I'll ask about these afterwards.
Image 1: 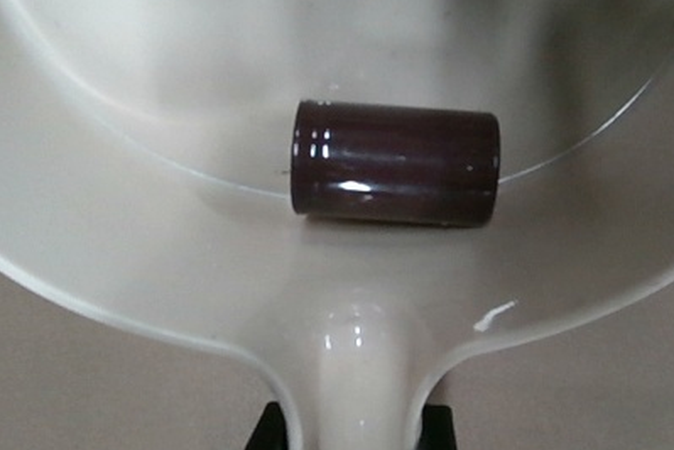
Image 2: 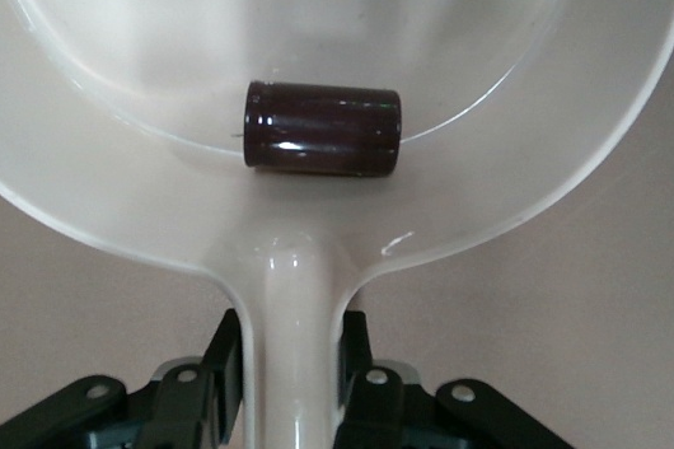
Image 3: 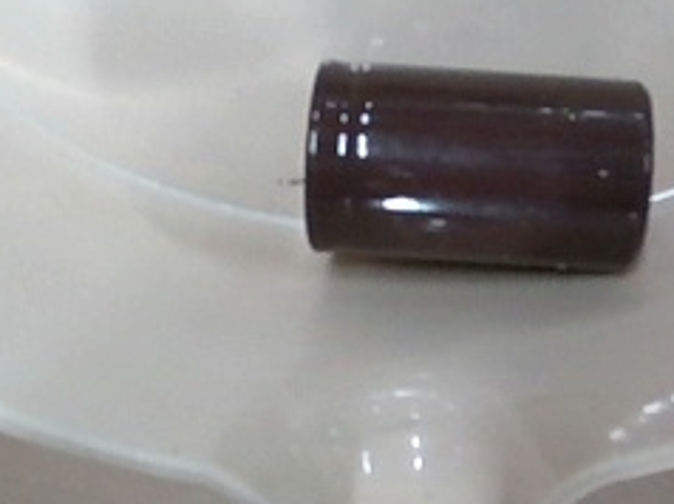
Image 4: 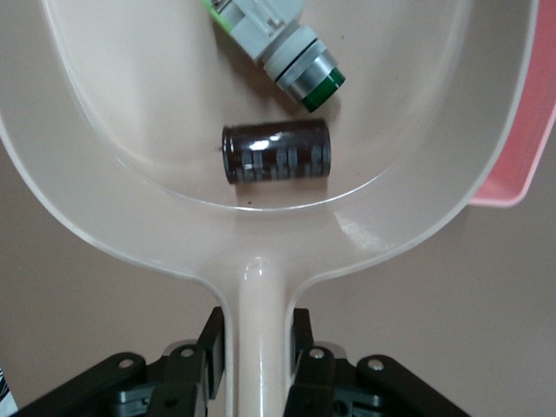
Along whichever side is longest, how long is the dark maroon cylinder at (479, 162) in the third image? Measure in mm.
Around 50 mm

